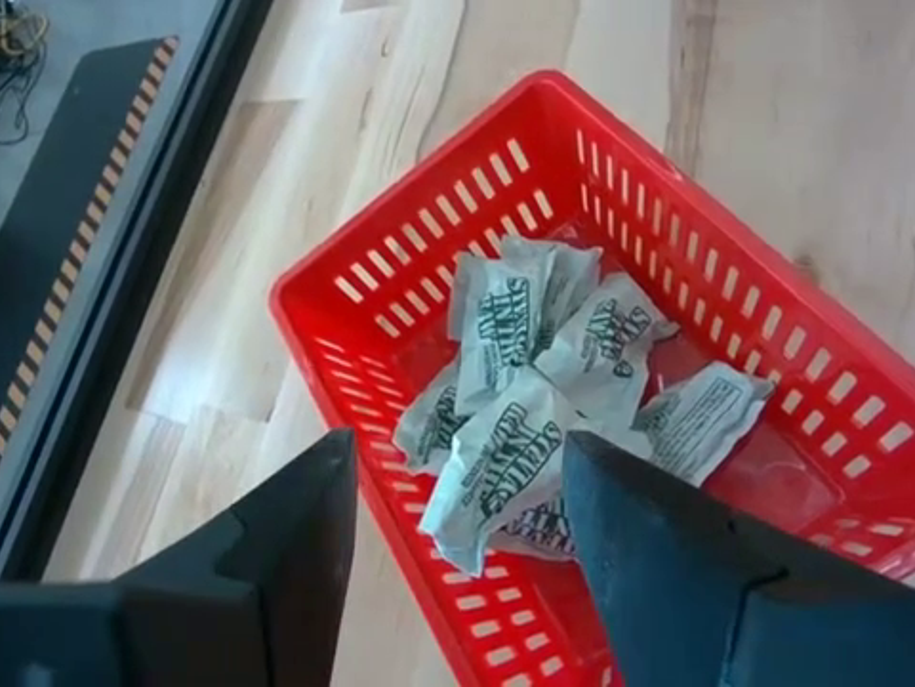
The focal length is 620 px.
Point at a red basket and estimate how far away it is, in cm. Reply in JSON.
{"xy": [868, 466], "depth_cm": 14.5}
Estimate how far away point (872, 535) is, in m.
0.128
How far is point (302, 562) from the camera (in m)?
0.070
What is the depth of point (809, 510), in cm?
16.2
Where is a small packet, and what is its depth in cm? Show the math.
Position in the image: (698, 416)
Endpoints: (671, 386), (735, 443)
Size in the image = sqrt((735 - 671)**2 + (443 - 386)**2) = 86 px
Physical size ~ 2.2 cm
Distance from the camera = focal length * physical size / size in the image = 620 * 2.2 / 86 = 15.9 cm
